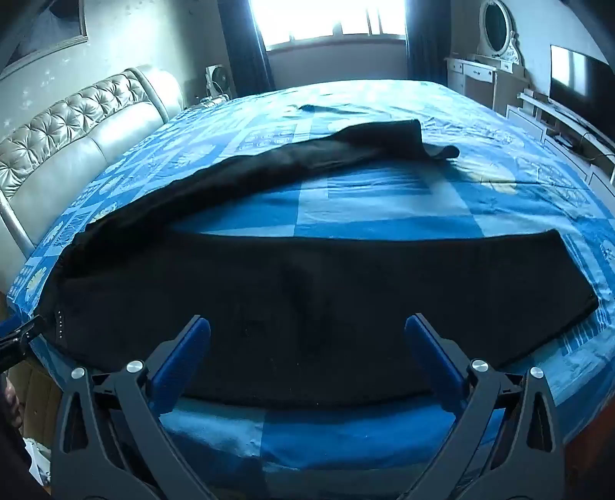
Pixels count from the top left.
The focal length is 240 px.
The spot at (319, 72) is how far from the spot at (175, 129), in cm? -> 217 cm
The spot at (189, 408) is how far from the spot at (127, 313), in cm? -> 14 cm
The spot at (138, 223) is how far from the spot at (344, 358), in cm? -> 35 cm
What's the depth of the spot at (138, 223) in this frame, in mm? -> 302 mm
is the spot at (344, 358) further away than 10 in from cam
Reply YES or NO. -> NO
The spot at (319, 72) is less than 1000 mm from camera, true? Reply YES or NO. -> NO
